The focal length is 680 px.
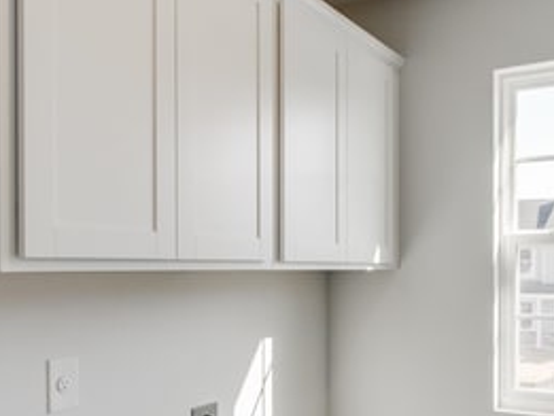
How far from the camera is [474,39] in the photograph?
252 cm

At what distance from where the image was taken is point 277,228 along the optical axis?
1.96m

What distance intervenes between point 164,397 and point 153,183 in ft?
2.44

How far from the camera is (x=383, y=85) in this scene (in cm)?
256

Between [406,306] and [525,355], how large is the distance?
479 millimetres

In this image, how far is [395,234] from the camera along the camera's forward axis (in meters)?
2.59

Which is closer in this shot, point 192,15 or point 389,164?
point 192,15

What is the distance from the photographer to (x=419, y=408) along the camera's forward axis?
252 centimetres

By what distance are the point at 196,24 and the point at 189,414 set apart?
113cm

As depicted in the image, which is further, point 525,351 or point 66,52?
point 525,351

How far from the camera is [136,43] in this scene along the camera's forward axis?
5.01 ft

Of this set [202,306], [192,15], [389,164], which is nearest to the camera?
[192,15]

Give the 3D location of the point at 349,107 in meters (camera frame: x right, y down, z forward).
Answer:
(0.25, -0.33, 2.33)

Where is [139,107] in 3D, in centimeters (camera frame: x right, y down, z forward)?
(-29, -21, 152)

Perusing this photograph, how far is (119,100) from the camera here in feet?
4.85

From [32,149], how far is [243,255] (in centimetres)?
66

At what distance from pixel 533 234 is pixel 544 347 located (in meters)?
0.41

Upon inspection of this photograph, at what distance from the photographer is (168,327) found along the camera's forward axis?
2.00 meters

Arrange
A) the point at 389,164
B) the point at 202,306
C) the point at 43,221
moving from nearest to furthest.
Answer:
the point at 43,221, the point at 202,306, the point at 389,164

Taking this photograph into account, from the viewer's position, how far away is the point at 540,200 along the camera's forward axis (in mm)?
2408

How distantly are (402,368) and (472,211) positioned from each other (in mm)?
666

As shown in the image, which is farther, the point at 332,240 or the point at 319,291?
the point at 319,291

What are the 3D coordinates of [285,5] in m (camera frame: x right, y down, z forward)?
(0.03, -0.58, 2.04)
